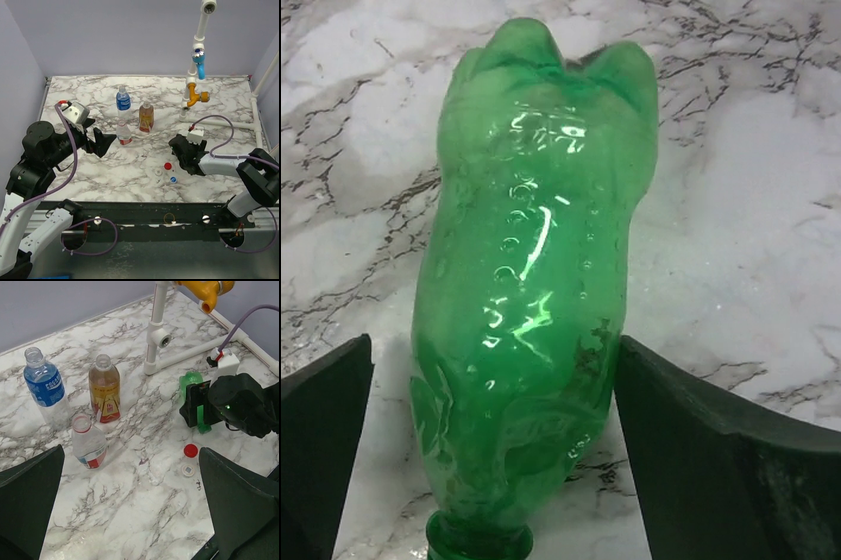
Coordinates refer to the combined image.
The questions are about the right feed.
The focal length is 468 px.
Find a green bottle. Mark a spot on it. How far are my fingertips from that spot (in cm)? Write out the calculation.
Where the fingertips would meet: pixel (489, 349), depth ~ 14.9 cm
Green bottle: pixel (528, 274), depth ~ 11.0 cm
Forward = object depth - fingertip depth = 11.0 - 14.9 = -3.9 cm
Right of the fingertips ~ 1.1 cm
Down from the fingertips ~ -2.3 cm
Straight-line distance = sqrt(forward**2 + right**2 + down**2) = sqrt((-3.9)**2 + 1.1**2 + (-2.3)**2) = 4.7 cm
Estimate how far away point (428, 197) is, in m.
0.173
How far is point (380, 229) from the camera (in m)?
0.172
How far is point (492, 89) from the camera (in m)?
0.114
